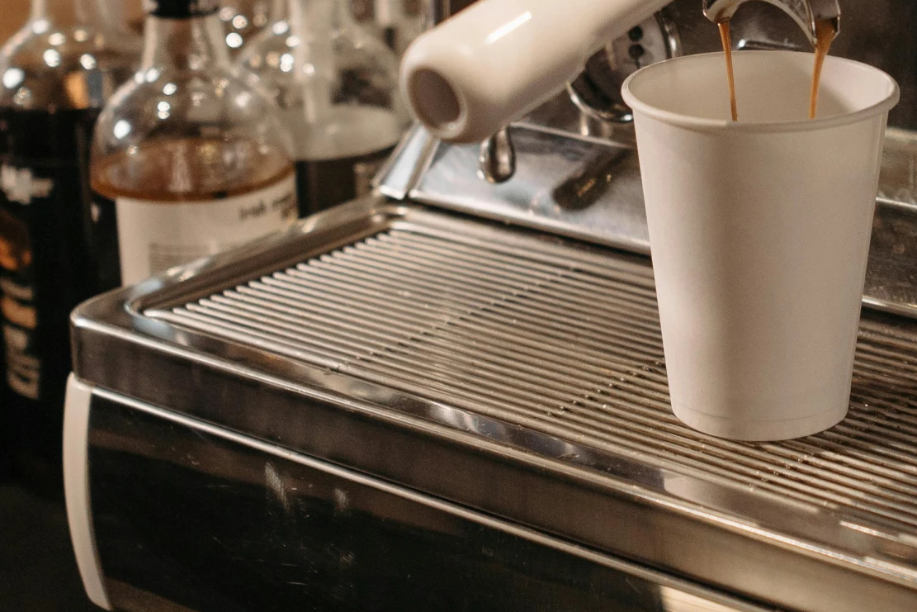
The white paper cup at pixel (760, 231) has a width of seven centimetres.
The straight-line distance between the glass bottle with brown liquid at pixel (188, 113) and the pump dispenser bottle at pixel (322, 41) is eleven centimetres.
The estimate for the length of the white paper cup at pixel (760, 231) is thirteen centimetres.
